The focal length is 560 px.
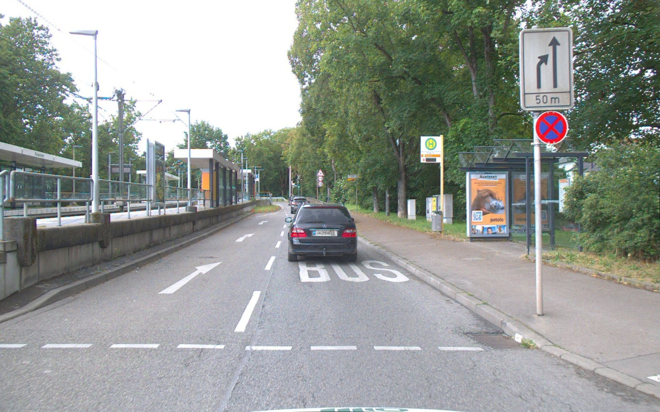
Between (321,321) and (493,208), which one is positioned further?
(493,208)

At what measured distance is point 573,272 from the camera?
10778mm

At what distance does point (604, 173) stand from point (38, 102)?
53.5 metres

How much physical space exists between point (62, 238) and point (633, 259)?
1111cm

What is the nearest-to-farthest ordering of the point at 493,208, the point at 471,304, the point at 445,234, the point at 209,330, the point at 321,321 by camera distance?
1. the point at 209,330
2. the point at 321,321
3. the point at 471,304
4. the point at 493,208
5. the point at 445,234

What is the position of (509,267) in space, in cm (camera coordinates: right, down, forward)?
(370, 131, 1179)

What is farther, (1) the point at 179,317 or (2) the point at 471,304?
(2) the point at 471,304

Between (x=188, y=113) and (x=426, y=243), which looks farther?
(x=188, y=113)

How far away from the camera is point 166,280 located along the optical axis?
35.8ft

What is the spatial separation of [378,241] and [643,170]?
1014 centimetres

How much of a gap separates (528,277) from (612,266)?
1.76 meters

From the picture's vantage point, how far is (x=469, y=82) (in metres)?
22.4

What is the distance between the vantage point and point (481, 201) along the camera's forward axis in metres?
17.9

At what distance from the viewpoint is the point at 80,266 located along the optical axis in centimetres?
1069

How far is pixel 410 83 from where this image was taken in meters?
21.2

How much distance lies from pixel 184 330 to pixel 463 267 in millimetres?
7121

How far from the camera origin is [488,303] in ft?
26.6

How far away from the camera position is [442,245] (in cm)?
1710

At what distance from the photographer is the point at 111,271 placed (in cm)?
1102

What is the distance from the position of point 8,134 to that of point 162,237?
33.2m

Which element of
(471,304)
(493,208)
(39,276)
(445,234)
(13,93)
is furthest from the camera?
(13,93)

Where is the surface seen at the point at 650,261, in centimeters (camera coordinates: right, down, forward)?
(628, 112, 1107)

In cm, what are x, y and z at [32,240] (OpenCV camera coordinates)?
(-468, 55, 857)
